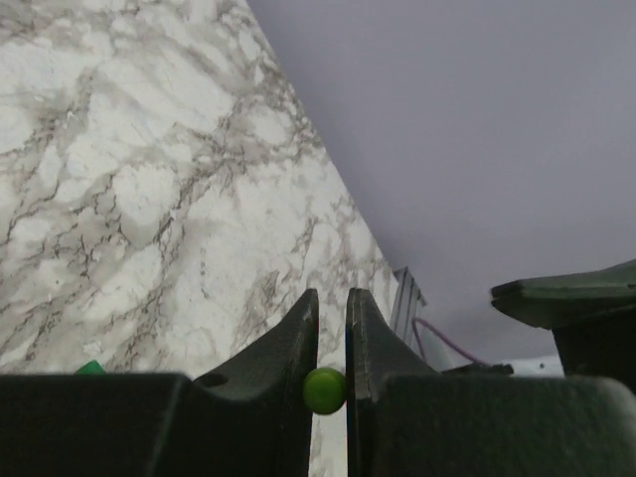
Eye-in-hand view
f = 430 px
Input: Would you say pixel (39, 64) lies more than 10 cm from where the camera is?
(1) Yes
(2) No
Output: 1
